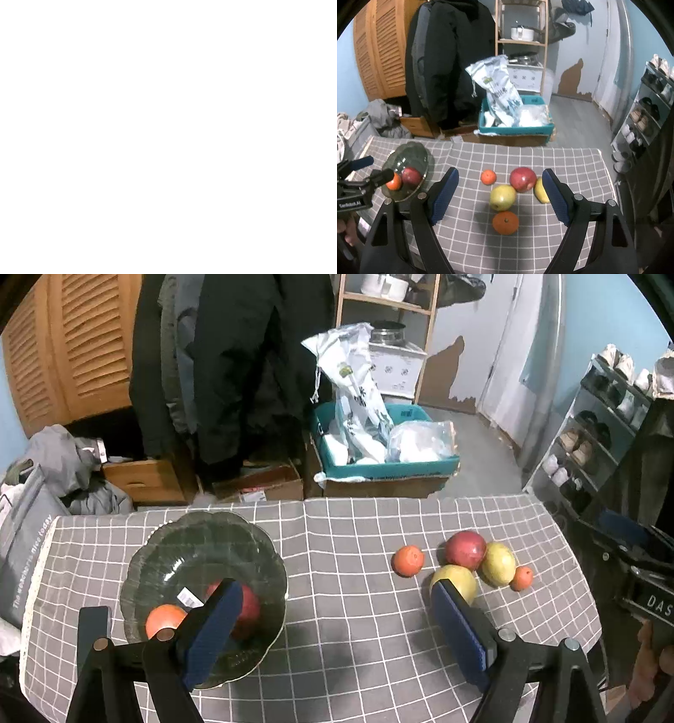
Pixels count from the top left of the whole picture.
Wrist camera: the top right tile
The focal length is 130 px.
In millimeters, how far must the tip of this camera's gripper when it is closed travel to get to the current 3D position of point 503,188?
199

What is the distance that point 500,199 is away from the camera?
0.284 metres

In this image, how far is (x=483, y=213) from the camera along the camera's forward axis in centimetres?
31.0

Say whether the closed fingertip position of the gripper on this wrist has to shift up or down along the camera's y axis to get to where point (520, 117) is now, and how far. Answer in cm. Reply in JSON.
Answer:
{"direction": "up", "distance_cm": 12.8}

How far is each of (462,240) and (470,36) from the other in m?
0.802

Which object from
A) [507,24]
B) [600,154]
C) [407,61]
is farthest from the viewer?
[507,24]

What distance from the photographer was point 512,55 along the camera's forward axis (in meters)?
0.798

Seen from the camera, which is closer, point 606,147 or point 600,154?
point 600,154

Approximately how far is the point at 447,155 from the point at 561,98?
1.633m

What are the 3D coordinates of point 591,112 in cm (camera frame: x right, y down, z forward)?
(116.2, -30.6, 133.8)

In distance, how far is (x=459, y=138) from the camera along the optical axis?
818 millimetres

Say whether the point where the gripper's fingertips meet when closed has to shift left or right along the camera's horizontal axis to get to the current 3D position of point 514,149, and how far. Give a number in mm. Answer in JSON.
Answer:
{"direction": "right", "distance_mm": 46}

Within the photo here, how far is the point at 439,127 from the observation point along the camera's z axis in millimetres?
1009

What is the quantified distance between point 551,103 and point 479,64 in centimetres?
118.0

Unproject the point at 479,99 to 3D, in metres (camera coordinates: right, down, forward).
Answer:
(-0.110, -0.202, 0.693)

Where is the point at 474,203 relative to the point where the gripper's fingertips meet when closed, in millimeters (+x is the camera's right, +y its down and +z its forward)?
(-73, 153, 200)

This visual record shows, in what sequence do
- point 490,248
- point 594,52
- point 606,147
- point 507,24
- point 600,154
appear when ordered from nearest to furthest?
point 490,248 → point 600,154 → point 507,24 → point 606,147 → point 594,52

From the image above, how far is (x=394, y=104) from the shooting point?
0.859m

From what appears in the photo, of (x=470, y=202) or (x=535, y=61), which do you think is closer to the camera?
(x=470, y=202)

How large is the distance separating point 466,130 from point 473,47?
1.833ft

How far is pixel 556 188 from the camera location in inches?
3.16

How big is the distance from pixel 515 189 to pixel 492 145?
0.574 feet

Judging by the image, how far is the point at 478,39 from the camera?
1.801ft

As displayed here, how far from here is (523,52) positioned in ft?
2.626

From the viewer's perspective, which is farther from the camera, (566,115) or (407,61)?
(566,115)

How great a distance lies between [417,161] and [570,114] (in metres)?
1.443

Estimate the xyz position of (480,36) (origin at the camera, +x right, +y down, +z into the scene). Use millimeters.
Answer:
(-108, -565, 565)
